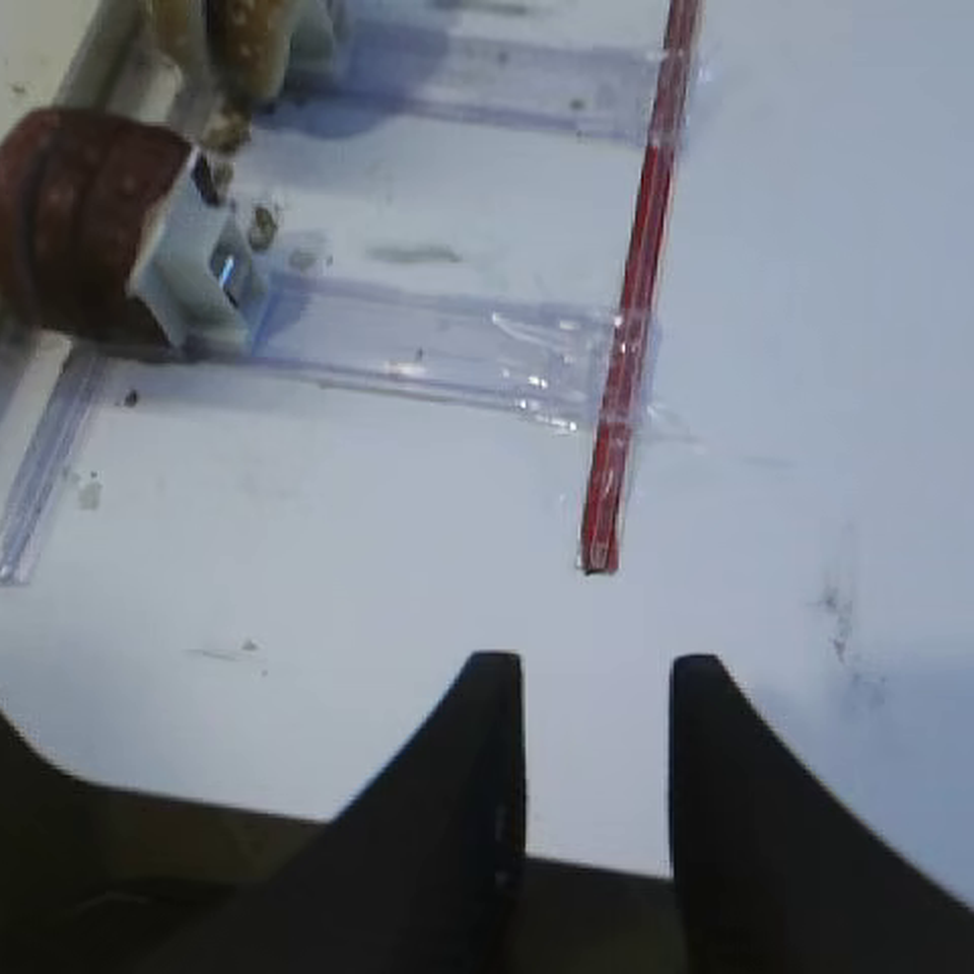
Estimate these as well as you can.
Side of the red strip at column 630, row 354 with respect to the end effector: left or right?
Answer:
right
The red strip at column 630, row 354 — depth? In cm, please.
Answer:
about 31.4 centimetres
